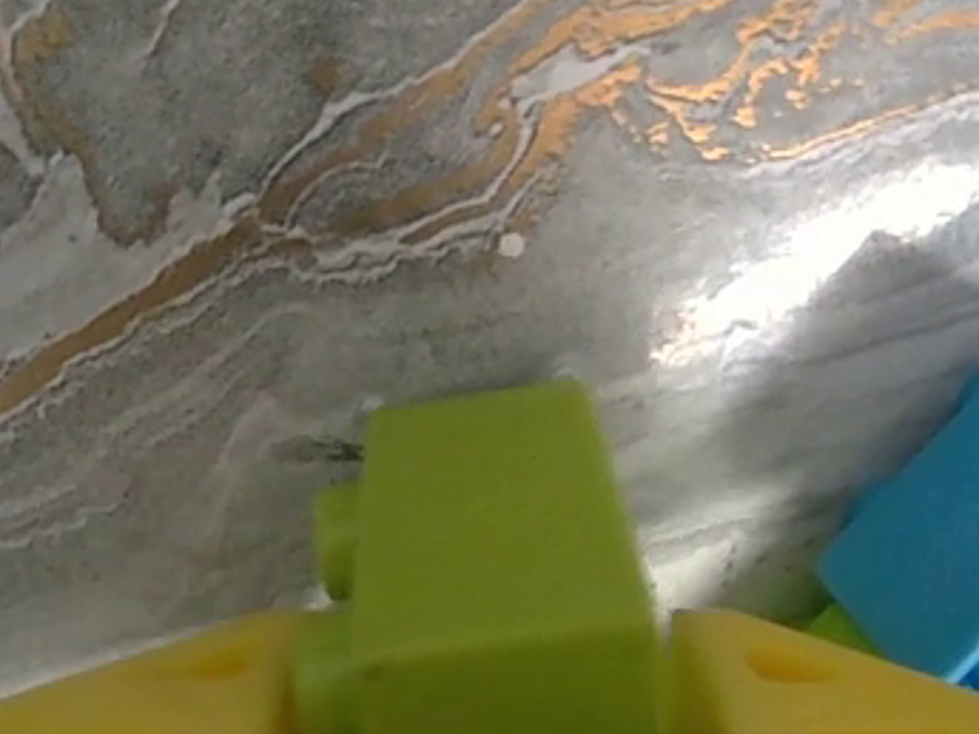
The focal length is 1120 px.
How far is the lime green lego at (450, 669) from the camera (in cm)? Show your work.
Physical size ≈ 2.5 cm
Edges: (296, 681), (662, 653)
Size in the image = √((662 − 296)² + (681 − 653)²) = 367 px
Distance from the camera = focal length × physical size / size in the image = 1120 × 2.5 / 367 = 7.6 cm
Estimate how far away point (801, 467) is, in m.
0.11
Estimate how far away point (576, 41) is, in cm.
8.9
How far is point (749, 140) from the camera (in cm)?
9.5
